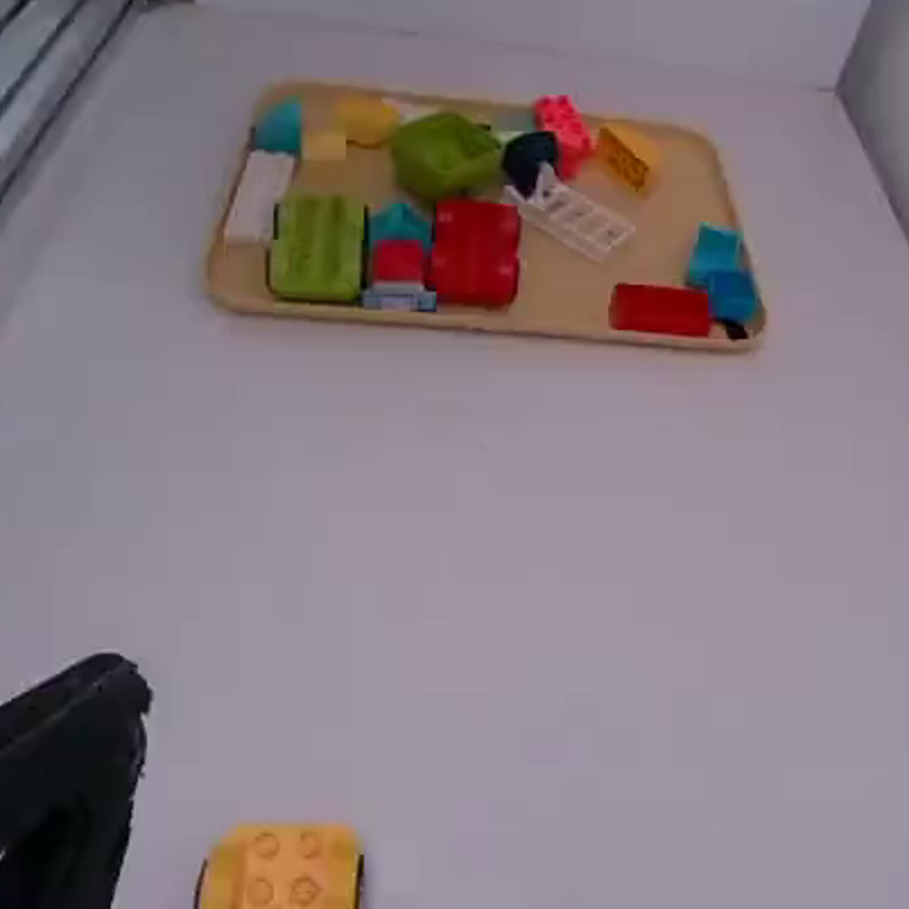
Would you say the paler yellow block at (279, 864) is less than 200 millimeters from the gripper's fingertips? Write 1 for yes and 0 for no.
0

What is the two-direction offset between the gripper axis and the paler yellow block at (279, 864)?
left: 110 millimeters / down: 238 millimeters

